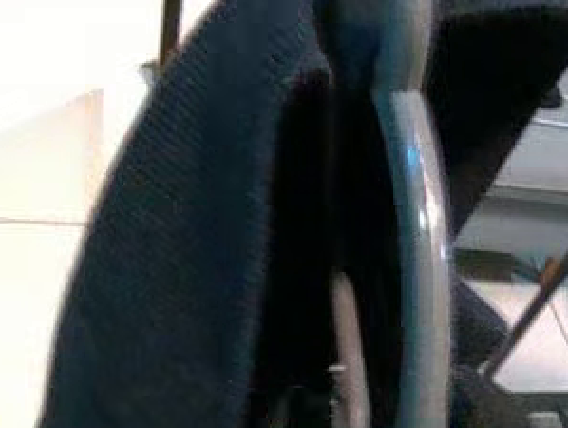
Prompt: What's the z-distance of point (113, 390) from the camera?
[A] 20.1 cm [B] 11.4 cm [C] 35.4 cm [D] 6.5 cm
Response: B

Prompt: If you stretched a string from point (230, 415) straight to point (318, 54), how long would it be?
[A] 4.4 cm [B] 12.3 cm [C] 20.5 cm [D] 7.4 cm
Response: A

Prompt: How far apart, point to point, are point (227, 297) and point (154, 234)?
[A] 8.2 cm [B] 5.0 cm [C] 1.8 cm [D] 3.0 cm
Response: C

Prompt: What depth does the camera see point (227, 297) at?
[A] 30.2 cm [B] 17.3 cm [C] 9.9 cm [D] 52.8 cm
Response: C

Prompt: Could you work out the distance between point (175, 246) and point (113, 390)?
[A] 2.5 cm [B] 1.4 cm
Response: A

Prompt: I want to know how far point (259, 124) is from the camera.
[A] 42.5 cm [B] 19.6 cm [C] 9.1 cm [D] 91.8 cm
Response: C

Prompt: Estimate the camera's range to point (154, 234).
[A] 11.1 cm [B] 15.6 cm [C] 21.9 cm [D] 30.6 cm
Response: A

